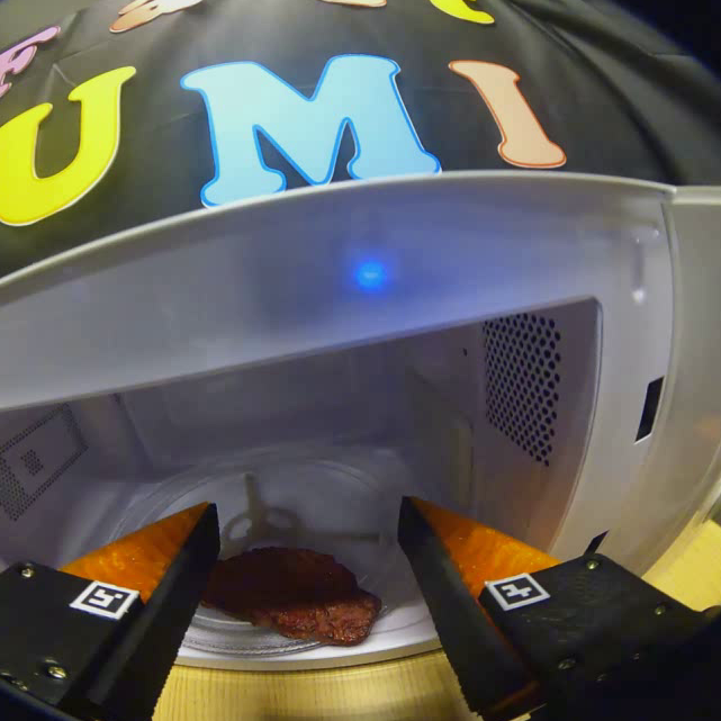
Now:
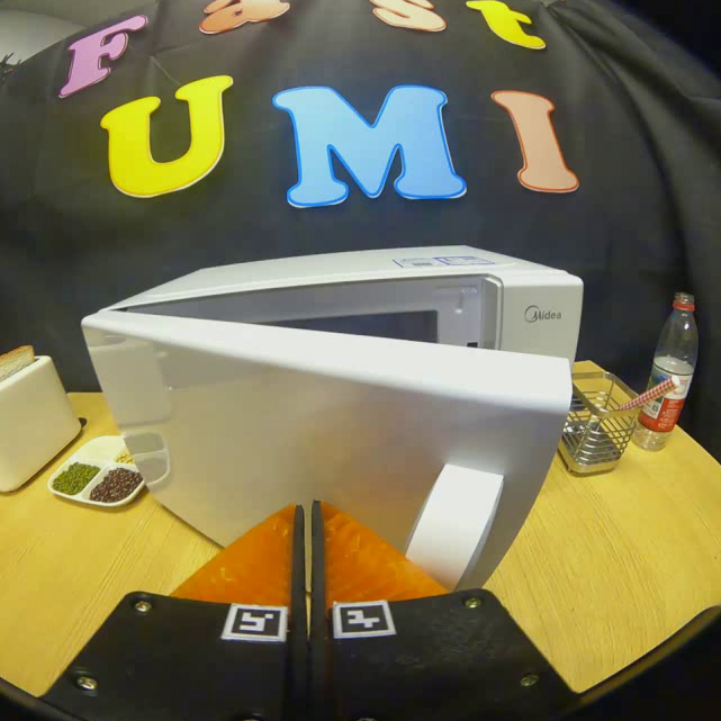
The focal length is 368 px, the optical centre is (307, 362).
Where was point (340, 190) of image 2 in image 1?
[274, 181]
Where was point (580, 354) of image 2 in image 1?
hidden
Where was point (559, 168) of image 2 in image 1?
[541, 141]
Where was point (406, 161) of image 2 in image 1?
[359, 138]
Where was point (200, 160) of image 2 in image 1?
[89, 167]
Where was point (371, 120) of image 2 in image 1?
[309, 94]
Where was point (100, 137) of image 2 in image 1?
out of view
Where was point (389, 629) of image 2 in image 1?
on the gripper
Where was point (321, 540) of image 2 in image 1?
on the gripper
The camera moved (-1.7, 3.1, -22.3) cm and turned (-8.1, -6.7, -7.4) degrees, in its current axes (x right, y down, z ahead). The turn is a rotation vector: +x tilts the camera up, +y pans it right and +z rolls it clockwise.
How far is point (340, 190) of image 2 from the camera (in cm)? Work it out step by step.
In image 1: (274, 181)
Lens distortion: too large to triangulate
Depth by eye ≈ 62.7 cm
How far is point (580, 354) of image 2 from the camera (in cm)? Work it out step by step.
In image 1: hidden, so can't triangulate
Depth by eye ≈ 65.0 cm
